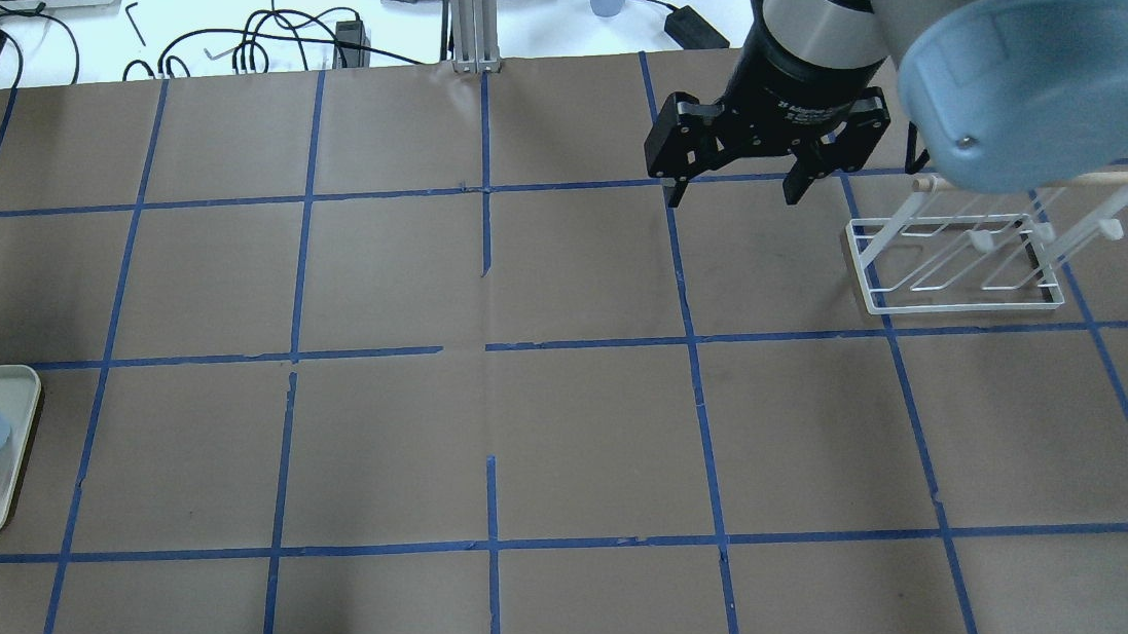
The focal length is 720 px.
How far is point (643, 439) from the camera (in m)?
0.828
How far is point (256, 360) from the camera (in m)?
0.898
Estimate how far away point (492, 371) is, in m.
0.869
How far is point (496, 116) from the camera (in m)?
1.036
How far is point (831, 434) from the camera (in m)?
0.816
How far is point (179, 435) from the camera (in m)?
0.860
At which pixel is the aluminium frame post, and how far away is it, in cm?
(475, 40), 101.0 cm
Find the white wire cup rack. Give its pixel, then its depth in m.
(968, 259), 0.880 m
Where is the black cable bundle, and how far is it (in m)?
(256, 34), 1.187 m
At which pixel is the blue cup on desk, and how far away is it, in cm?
(603, 2), 119.5 cm
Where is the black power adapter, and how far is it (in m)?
(684, 25), 1.170 m
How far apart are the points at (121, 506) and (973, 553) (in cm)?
93.6
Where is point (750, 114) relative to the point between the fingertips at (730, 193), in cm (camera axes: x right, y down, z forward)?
-3.2, -2.0, -12.1
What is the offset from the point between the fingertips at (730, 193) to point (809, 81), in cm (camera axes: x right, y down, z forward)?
-1.3, -2.6, -16.0
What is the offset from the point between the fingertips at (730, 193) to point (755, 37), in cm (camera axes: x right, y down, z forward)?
-3.9, -5.6, -14.8
